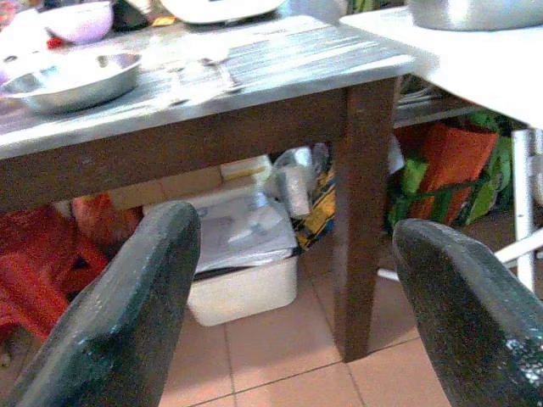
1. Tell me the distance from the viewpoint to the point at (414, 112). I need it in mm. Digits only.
881
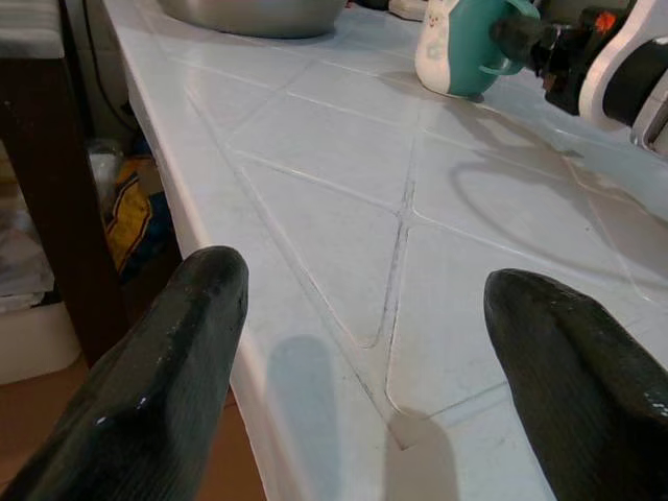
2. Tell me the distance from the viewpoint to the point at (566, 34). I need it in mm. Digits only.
255
